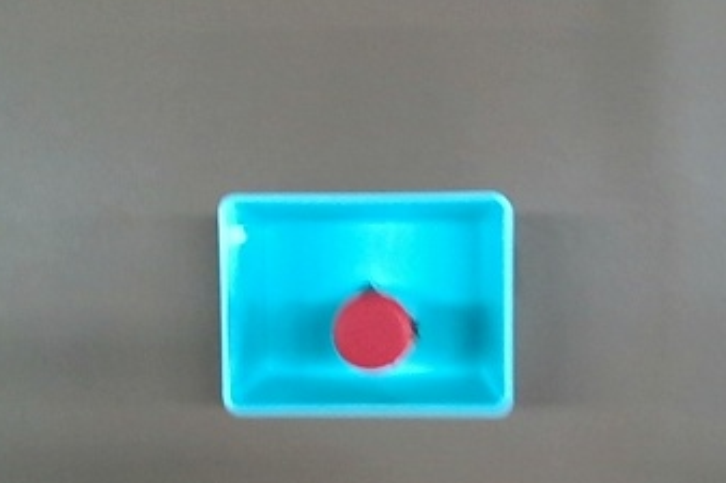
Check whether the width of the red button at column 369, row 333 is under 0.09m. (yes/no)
Yes
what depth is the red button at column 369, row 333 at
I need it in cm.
Approximately 40.2cm
